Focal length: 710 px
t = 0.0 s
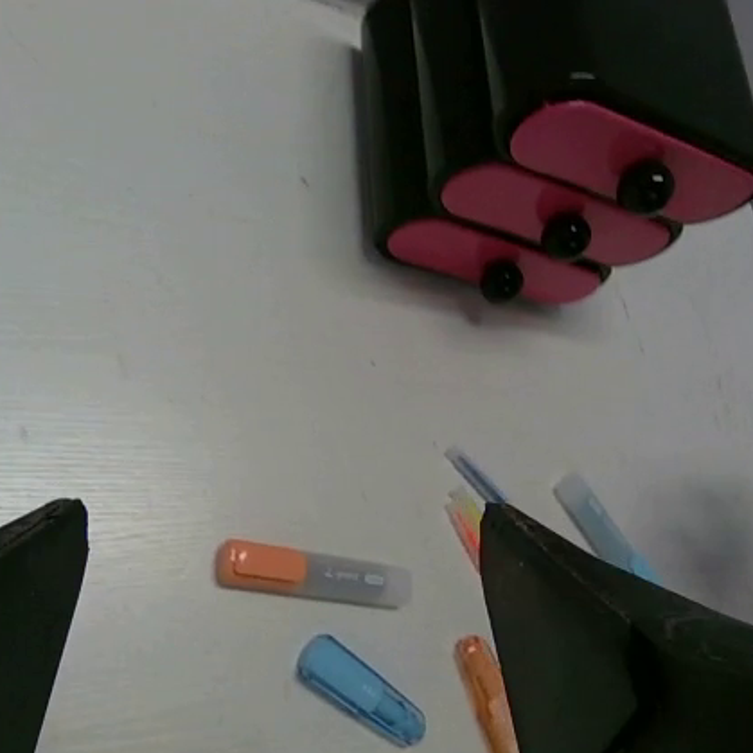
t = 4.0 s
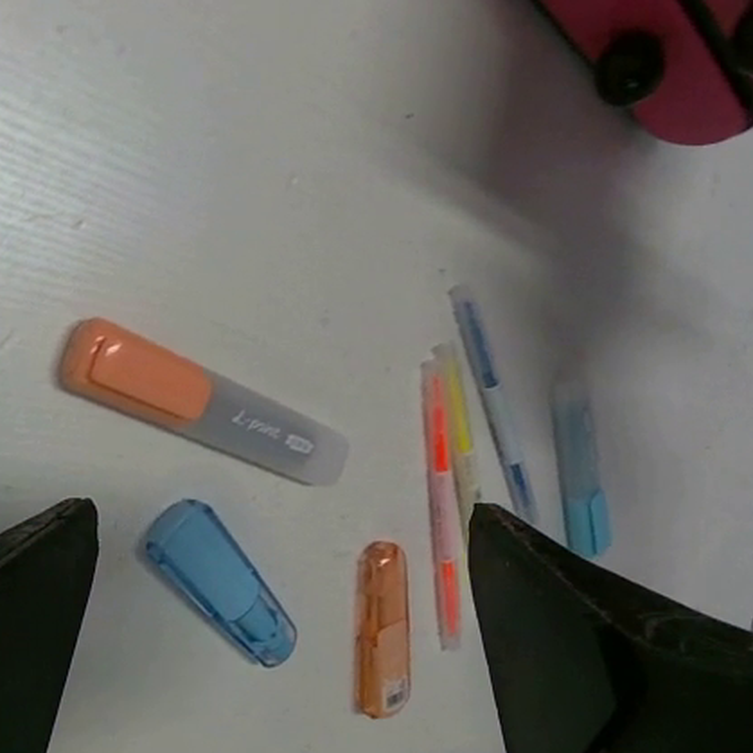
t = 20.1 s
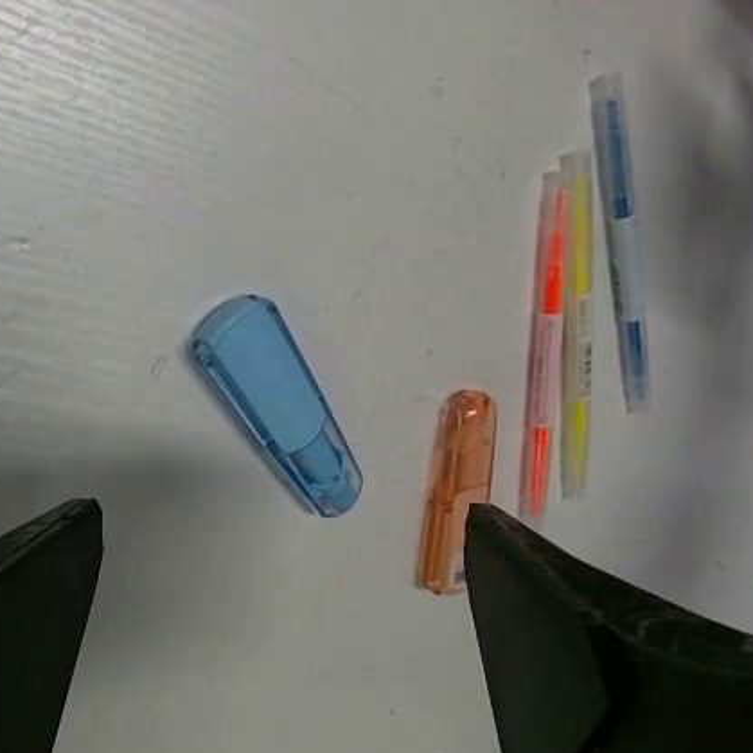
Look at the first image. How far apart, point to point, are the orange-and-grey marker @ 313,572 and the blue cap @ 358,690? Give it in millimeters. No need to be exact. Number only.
68

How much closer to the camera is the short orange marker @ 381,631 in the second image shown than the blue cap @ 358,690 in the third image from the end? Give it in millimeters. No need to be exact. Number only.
62

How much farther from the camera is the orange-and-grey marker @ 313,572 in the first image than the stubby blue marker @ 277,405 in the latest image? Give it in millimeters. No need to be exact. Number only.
180

